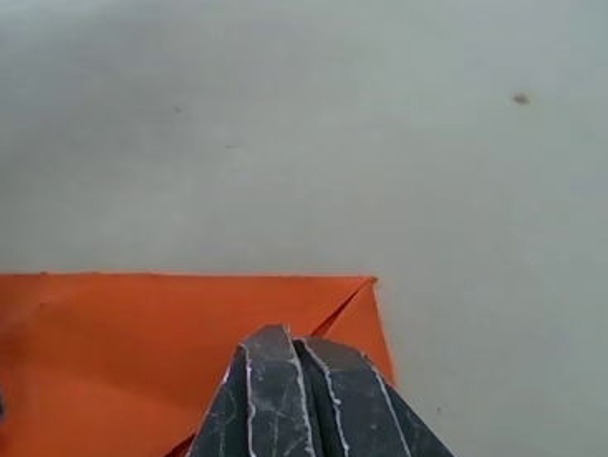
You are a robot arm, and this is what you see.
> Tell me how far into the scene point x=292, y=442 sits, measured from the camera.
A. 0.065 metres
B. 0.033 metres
A
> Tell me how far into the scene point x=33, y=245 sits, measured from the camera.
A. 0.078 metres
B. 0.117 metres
B
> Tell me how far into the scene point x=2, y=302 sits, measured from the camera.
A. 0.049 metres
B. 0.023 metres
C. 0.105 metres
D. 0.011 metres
C
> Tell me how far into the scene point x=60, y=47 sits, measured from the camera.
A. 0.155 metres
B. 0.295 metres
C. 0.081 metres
A
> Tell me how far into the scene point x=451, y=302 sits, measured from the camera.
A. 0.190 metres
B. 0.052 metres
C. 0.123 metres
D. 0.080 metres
C
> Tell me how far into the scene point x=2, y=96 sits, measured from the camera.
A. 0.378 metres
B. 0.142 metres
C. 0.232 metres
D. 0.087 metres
B
